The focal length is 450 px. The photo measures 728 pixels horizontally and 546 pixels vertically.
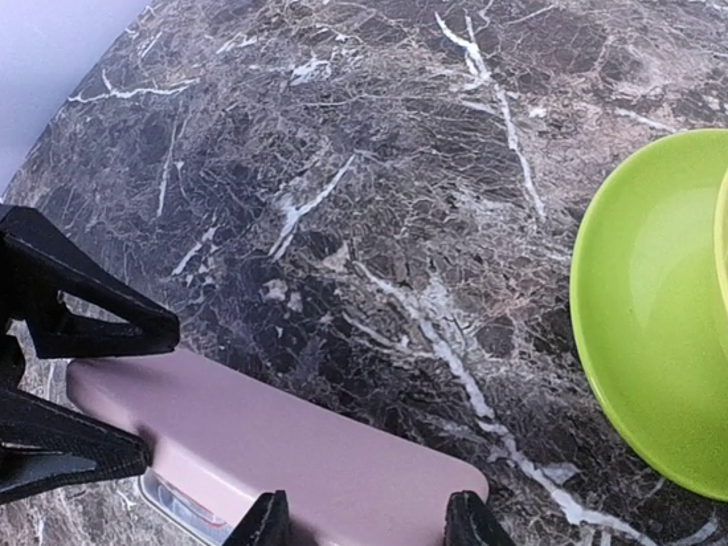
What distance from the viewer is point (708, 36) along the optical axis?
186 millimetres

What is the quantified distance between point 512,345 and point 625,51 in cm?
17.7

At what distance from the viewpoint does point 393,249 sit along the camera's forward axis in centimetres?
20.9

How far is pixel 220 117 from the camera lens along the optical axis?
1.001 feet

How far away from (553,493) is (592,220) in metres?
0.105

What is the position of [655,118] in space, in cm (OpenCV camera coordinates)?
(14.3, -7.7, 18.3)

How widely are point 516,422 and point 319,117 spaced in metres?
0.202

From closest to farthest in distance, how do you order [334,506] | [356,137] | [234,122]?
[334,506] → [356,137] → [234,122]

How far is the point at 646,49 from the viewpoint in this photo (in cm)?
19.8

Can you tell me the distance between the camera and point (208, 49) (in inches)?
14.15

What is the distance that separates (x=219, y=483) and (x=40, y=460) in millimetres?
70

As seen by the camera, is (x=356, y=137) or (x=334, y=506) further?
(x=356, y=137)

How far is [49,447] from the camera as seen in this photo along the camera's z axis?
0.338 feet

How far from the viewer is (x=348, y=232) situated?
223 millimetres

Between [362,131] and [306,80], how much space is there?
73 millimetres

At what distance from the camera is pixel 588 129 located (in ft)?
0.639

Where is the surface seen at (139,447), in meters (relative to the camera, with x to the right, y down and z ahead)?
(-0.065, 0.050, 0.114)

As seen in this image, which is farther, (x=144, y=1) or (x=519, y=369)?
(x=144, y=1)

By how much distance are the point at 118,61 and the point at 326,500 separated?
1.793ft

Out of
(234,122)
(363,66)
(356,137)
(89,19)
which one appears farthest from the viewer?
(89,19)

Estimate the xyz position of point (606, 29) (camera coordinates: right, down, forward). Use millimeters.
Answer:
(141, -142, 213)

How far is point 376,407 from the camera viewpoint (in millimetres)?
184

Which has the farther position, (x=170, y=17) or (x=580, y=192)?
(x=170, y=17)
